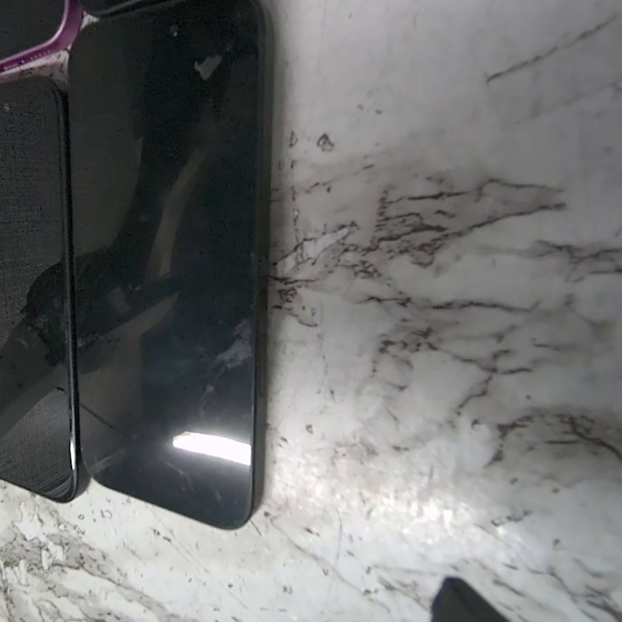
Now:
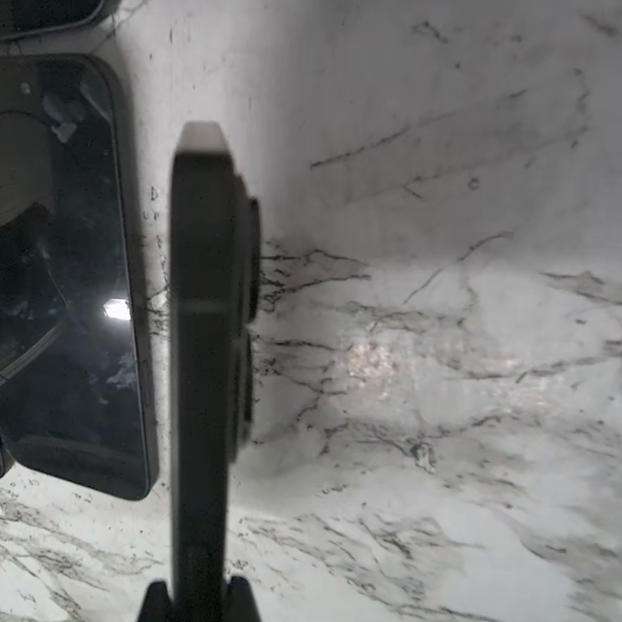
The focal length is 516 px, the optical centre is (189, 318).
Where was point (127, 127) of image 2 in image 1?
[273, 64]
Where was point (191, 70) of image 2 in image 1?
[349, 1]
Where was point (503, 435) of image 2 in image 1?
out of view
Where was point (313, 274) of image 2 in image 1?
[487, 211]
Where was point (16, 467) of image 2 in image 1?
[91, 487]
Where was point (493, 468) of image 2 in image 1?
out of view
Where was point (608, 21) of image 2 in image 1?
out of view
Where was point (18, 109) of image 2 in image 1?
[163, 57]
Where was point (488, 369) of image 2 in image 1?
out of view
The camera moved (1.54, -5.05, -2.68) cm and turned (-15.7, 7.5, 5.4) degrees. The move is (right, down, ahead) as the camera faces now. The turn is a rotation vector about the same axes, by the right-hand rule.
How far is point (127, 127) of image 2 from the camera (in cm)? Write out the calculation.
In image 1: (273, 64)
Lens distortion: small, but non-square pixels can throw off triangulation
Depth ≈ 14.7 cm
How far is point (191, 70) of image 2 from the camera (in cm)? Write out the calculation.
In image 1: (349, 1)
Lens distortion: small, but non-square pixels can throw off triangulation
Depth ≈ 13.6 cm
